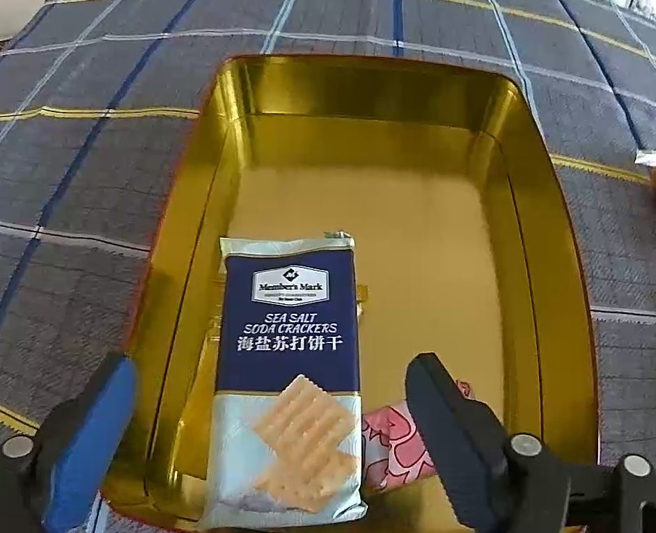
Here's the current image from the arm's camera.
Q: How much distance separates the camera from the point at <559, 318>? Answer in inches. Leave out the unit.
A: 6.8
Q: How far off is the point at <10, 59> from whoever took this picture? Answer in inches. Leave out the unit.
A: 12.9
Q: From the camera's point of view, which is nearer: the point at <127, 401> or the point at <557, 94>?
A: point at <127, 401>
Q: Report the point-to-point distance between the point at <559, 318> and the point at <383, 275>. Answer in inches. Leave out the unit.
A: 3.5
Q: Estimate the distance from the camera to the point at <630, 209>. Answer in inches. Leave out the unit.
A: 9.4
